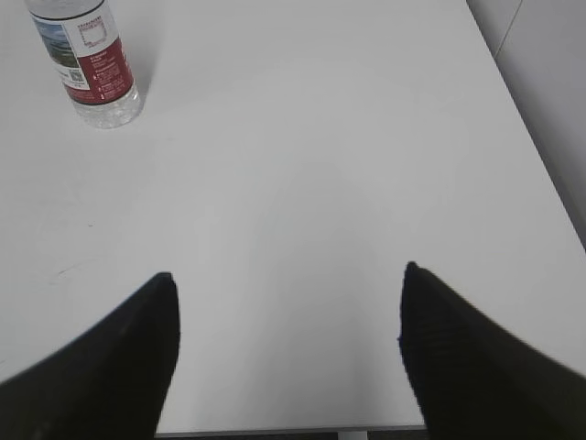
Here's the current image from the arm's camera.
Q: Would the bottle located at (78, 31) remain out ahead of the end effector after it moves 240 mm forward? (Y/N)
A: Y.
Q: Before approaching the bottle located at (78, 31), how far must I move horizontally and vertically to be lined up?
A: For a straight-on approach to the bottle located at (78, 31), shift the end effector 169 mm to the left and 47 mm up.
